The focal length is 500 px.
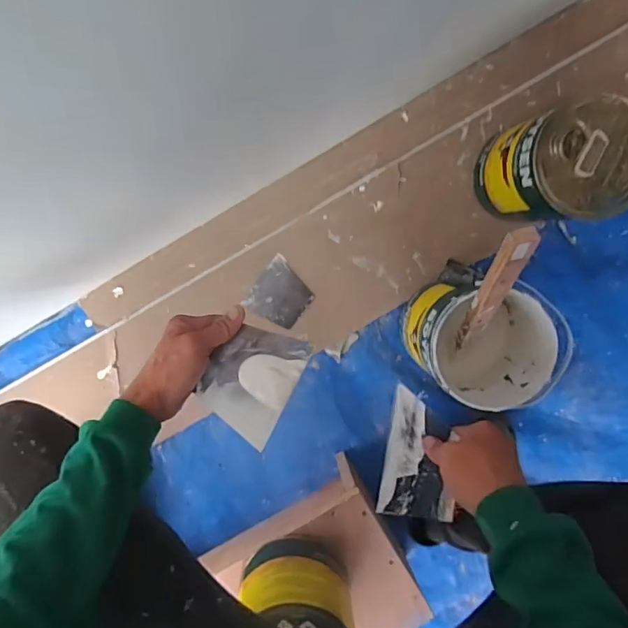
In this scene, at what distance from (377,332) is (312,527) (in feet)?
1.113

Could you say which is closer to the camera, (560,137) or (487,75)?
(560,137)

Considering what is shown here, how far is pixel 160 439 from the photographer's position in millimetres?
887

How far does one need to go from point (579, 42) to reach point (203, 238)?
71.2 centimetres

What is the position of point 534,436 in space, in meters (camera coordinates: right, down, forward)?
(0.390, 0.218, 0.924)

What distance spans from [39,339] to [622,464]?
1056 mm

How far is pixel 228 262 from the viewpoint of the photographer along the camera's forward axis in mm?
855

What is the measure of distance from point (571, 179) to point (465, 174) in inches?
8.24

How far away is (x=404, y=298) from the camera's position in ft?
2.906

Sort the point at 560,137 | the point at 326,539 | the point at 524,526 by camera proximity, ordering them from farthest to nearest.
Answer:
1. the point at 326,539
2. the point at 560,137
3. the point at 524,526

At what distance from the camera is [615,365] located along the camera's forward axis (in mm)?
912

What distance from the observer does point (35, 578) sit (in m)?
0.331

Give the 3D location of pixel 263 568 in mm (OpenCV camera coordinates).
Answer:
(-71, 347, 689)

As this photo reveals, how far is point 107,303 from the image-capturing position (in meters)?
0.855

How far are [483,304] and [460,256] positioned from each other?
0.722 ft

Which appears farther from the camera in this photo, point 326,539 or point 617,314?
point 617,314

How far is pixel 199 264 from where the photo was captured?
2.797 feet

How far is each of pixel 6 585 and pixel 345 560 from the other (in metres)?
0.538

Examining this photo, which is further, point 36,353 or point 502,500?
point 36,353

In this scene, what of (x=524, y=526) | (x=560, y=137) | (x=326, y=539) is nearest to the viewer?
(x=524, y=526)

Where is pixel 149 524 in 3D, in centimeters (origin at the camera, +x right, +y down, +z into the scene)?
(-15.1, 19.2, 45.1)

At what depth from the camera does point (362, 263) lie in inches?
34.33

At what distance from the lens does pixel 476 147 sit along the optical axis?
0.858 meters
